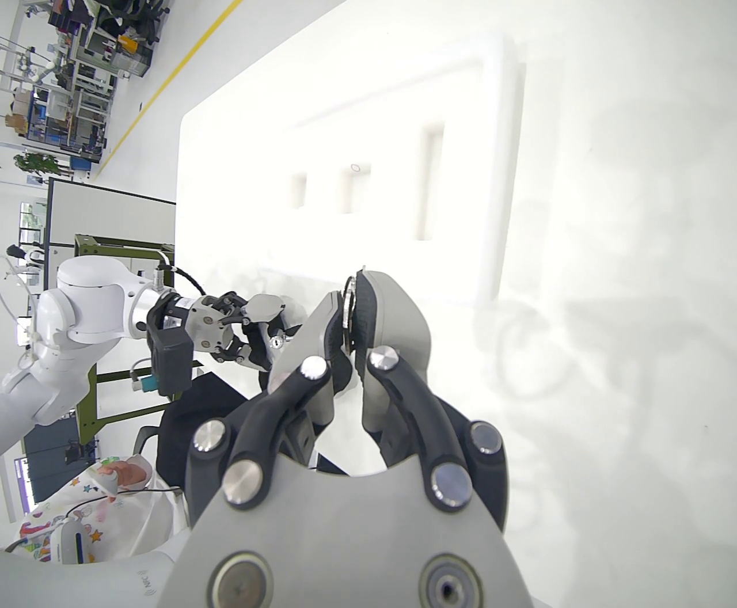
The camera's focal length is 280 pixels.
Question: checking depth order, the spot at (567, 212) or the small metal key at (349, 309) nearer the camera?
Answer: the small metal key at (349, 309)

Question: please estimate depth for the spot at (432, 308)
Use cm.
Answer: about 26.8 centimetres

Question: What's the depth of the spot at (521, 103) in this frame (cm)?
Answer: about 20.8 centimetres

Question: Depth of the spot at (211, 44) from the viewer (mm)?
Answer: about 2160 millimetres

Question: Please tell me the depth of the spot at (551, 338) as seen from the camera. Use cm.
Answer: about 20.4 centimetres

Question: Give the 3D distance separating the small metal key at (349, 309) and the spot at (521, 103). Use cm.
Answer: about 22.8 centimetres

